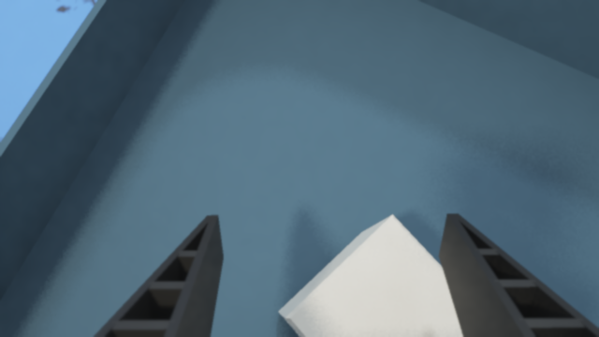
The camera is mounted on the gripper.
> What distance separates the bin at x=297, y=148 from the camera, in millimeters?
Its depth is about 204 millimeters.
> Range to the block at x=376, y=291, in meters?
That's 0.143 meters.
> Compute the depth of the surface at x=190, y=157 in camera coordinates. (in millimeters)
Depth: 199 millimeters.
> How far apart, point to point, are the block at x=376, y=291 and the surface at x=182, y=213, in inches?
Around 3.6 inches, point to point.
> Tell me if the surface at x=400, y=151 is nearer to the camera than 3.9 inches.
No
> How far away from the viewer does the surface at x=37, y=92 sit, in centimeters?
It's roughly 14.7 centimeters from the lens.
